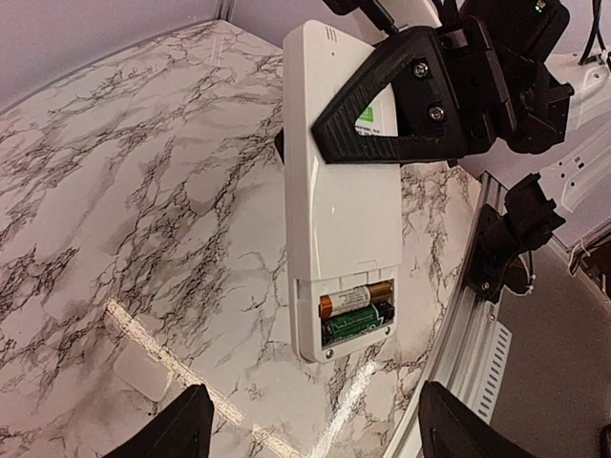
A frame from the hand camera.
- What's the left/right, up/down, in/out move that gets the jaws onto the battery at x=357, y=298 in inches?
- 0.7 in to the right / 0.5 in up / 1.7 in forward
